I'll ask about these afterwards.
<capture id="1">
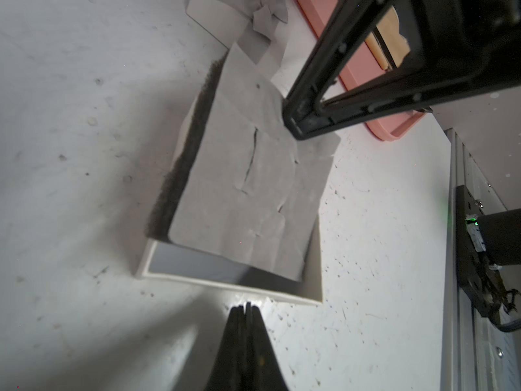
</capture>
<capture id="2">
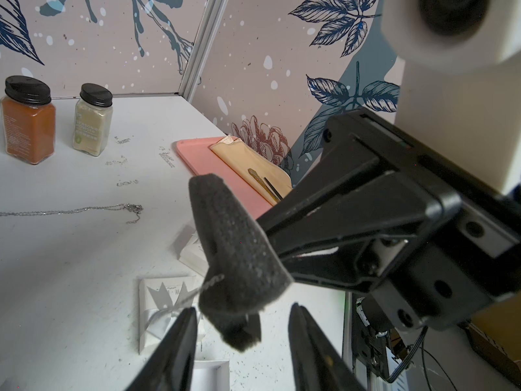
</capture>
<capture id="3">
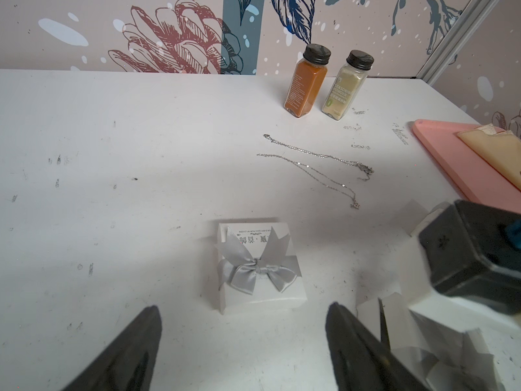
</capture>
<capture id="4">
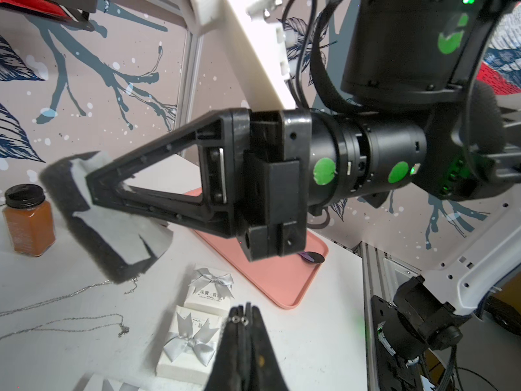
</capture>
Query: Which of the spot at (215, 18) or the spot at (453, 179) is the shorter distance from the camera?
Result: spot at (215, 18)
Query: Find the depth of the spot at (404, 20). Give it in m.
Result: 0.113
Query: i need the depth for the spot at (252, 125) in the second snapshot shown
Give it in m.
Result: 0.754
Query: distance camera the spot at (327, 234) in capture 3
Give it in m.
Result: 0.288
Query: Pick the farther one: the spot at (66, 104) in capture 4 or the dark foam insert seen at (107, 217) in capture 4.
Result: spot at (66, 104) in capture 4
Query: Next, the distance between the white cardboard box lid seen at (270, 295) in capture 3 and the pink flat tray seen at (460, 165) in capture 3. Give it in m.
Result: 0.465
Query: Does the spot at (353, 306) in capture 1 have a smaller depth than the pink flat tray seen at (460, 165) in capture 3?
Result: yes
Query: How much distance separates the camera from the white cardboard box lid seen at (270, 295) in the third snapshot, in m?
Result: 0.191
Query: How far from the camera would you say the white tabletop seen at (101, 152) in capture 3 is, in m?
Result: 0.278
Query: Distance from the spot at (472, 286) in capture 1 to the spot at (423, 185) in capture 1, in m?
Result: 0.121
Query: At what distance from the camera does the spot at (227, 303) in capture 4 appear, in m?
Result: 0.356
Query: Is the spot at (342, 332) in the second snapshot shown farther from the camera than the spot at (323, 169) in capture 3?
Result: yes
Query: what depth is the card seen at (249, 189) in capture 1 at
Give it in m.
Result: 0.088
